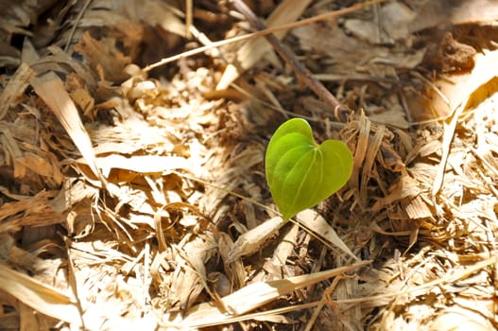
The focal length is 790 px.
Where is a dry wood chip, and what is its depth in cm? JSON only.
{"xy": [66, 114], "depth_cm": 37.0}
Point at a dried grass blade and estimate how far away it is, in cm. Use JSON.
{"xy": [258, 297], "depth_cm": 34.2}
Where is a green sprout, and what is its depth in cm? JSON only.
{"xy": [304, 167], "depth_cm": 32.9}
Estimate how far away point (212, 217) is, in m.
0.374
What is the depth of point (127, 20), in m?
0.413
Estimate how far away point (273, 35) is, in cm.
40.0
